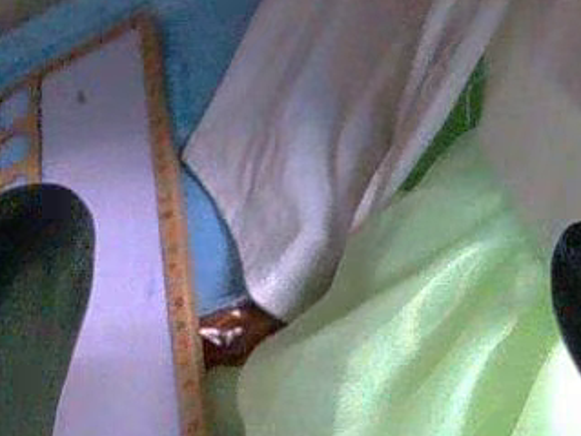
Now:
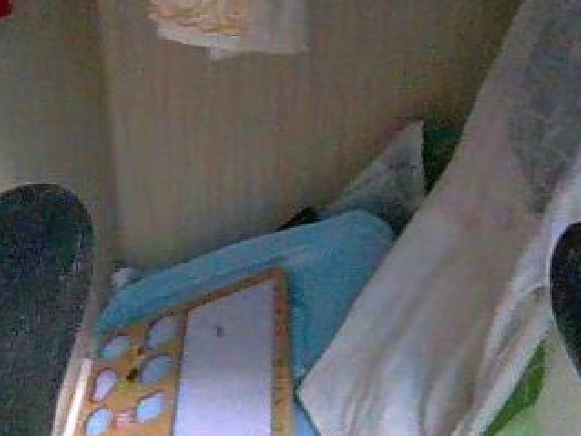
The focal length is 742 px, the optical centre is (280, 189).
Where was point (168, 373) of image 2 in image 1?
[27, 154]
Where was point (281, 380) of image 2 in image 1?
[161, 144]
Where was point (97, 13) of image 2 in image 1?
out of view
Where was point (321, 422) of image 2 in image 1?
[214, 185]
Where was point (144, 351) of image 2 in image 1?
out of view
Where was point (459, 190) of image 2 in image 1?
out of view
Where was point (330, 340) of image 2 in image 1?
[216, 90]
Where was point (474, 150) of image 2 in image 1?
out of view
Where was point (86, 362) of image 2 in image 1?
out of view
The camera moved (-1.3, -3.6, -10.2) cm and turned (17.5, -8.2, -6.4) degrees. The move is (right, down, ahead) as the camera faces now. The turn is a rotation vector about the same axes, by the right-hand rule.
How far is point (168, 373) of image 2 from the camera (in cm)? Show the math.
In image 1: (27, 154)
Lens distortion: small
With the camera's turn undone = (27, 154) rotated by (-17.5, 8.2, 6.4) degrees = (129, 360)
Shift in x = 129 − 168 = -39 px
Pixels from centre = 129 − 280 = -151 px
Depth = (focal length × move right − pixels from centre × move ahead) ÷ shift = (742 × (-1.3) − (-151) × (-10.2)) ÷ (-39) = (-964.6 − 1540.2) ÷ (-39) = -2504.8 ÷ (-39) = 64.2 cm
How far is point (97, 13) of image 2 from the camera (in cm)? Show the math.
In image 1: out of view, so can't triangulate
Depth ≈ 65.9 cm
